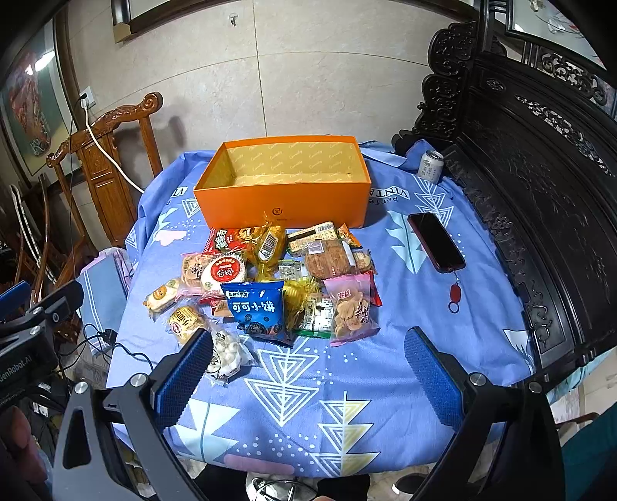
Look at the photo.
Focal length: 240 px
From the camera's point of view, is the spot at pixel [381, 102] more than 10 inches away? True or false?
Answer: True.
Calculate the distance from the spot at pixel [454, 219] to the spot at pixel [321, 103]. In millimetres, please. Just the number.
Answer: 481
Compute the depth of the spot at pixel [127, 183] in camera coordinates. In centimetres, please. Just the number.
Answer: 58.4
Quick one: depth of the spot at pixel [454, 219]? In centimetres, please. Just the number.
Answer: 49.1
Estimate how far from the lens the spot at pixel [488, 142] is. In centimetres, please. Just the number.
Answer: 41.1
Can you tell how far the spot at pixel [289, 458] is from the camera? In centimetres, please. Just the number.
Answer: 23.4
